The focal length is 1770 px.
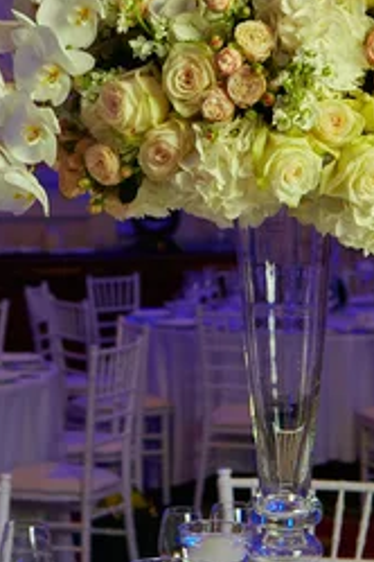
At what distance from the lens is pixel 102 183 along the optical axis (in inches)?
82.8

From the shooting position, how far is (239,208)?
2010mm

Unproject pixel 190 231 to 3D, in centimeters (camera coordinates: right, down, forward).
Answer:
(2, -31, 1101)

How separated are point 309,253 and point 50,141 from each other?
1.15 ft

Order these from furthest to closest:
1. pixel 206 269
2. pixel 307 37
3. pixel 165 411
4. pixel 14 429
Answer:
pixel 206 269 → pixel 165 411 → pixel 14 429 → pixel 307 37

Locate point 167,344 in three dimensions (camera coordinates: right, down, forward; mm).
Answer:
(-85, 278, 7799)

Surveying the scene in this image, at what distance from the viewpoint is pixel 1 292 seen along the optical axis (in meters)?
9.99

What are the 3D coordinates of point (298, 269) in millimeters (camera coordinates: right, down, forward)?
(135, -14, 2154)

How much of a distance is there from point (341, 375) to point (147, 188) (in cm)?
540

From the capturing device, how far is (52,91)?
2.04 meters

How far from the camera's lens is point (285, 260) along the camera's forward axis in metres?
2.16

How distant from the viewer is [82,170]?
2124 millimetres

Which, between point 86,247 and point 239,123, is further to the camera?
point 86,247

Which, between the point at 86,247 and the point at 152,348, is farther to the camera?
the point at 86,247

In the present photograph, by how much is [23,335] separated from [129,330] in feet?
7.25

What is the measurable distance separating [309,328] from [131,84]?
1.26 ft

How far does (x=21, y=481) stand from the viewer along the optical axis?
5.90 metres

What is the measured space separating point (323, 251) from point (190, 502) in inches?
219

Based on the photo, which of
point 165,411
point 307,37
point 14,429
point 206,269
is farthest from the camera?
point 206,269

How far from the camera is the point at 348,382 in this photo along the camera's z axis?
7.46 m

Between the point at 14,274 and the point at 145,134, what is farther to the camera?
the point at 14,274

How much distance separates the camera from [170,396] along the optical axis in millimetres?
7760

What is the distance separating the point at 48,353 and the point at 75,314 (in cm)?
108
